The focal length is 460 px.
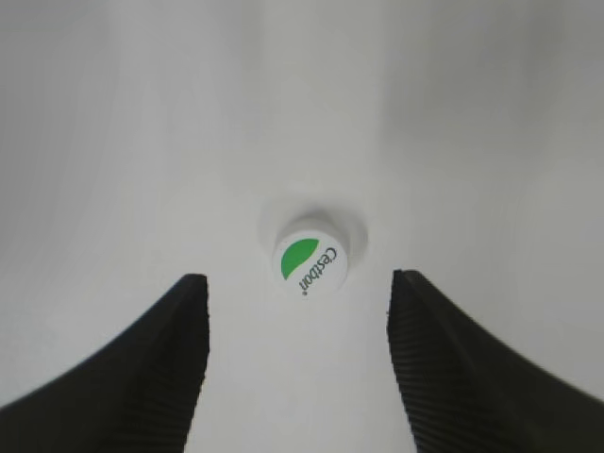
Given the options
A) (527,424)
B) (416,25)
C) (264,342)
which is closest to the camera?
(527,424)

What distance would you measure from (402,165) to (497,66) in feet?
0.184

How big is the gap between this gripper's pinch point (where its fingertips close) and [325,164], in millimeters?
103

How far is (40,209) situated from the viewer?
0.751 ft

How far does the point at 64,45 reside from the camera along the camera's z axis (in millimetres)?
211

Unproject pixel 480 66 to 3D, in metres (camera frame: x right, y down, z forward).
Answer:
(0.074, -0.060, 0.197)

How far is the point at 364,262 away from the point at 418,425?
0.405ft

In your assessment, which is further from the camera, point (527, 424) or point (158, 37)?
point (158, 37)

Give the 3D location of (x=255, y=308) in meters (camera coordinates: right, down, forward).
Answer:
(-0.025, 0.049, 0.232)

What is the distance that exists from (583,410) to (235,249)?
178mm

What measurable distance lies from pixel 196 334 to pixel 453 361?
0.058 metres

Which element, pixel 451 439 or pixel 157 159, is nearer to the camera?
pixel 451 439

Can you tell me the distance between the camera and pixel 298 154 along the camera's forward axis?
8.40 inches

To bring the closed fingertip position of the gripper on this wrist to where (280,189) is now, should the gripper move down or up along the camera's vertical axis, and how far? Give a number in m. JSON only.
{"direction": "up", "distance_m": 0.035}

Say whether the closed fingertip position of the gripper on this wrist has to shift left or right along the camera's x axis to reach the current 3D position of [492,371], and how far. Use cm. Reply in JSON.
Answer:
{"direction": "right", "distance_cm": 3.1}

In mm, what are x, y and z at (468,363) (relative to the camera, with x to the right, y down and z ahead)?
(27, 26, 77)

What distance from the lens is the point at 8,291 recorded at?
0.240 meters

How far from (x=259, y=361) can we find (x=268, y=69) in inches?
5.69

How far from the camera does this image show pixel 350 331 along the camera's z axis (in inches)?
9.05

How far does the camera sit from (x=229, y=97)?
211mm

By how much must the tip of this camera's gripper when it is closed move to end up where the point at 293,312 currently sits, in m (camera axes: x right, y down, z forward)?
(-0.005, 0.026, 0.110)

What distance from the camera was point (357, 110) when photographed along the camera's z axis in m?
0.206

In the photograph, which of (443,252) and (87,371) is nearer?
(87,371)

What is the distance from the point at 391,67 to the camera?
201 millimetres

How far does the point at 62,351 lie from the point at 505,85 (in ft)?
0.826

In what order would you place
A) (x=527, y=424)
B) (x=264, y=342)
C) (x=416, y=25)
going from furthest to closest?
(x=264, y=342), (x=416, y=25), (x=527, y=424)

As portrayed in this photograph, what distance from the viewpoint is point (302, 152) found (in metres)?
0.213
